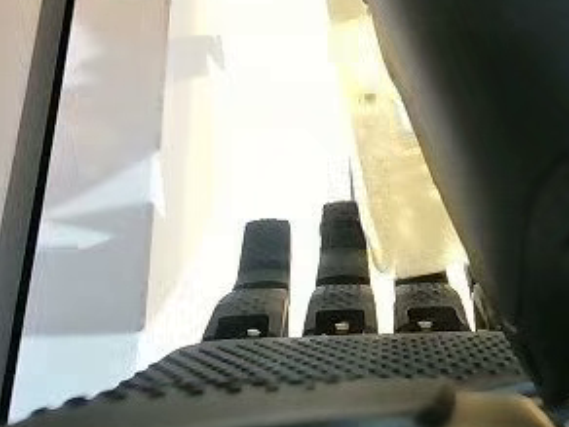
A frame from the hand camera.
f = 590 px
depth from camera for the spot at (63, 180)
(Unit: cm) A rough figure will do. Looks like 26 cm.
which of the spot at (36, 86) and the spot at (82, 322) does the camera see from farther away The spot at (36, 86), it's more distant.
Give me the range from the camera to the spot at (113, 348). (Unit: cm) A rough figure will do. I'd estimate 23 cm.
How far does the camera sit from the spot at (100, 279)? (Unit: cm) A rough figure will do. 24 cm from the camera.
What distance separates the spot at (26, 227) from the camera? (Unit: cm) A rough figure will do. The spot at (26, 227) sits about 27 cm away.
